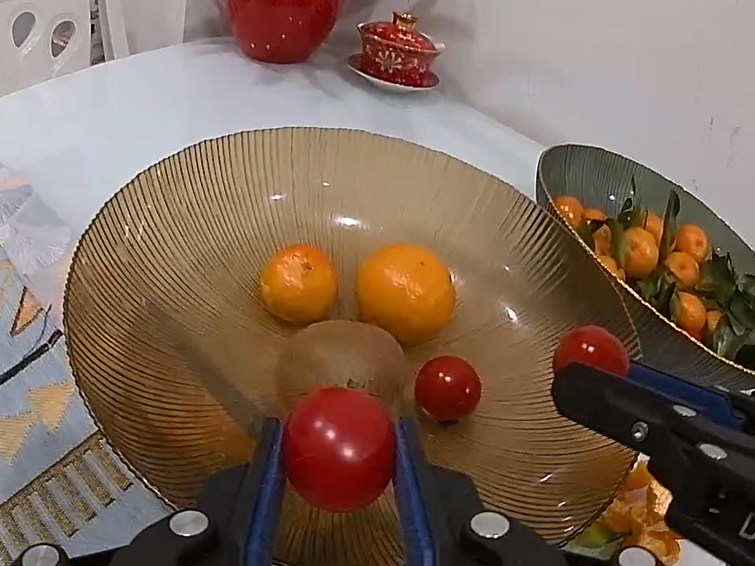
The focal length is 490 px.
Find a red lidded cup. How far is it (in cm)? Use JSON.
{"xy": [398, 47], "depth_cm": 50.6}
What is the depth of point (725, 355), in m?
0.288
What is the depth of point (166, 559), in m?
0.065
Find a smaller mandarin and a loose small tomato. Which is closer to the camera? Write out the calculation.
Smaller mandarin: at (298, 283), depth ≈ 25.6 cm
Loose small tomato: at (448, 389), depth ≈ 22.8 cm
Comparison: 22.8 < 25.6
Closer: loose small tomato
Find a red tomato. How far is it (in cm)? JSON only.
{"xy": [337, 449], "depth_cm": 10.5}
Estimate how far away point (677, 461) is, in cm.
8.9
